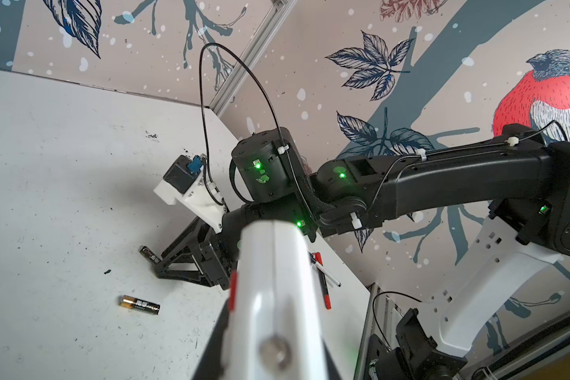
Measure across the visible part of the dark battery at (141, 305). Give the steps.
Actual size ≈ 4.5 cm
Endpoints: (120, 299), (159, 310)
Apparent size = √((159 − 120)² + (310 − 299)²) = 41 px
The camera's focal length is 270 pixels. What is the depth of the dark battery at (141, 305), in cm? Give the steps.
Depth = focal length × actual size ÷ apparent size = 270 × 4.5 ÷ 41 = 29.6 cm
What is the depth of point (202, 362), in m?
0.06
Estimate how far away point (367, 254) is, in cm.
76.5
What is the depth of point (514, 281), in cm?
33.1
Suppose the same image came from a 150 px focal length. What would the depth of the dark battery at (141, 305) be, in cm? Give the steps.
Depth = focal length × actual size ÷ apparent size = 150 × 4.5 ÷ 41 = 16.5 cm
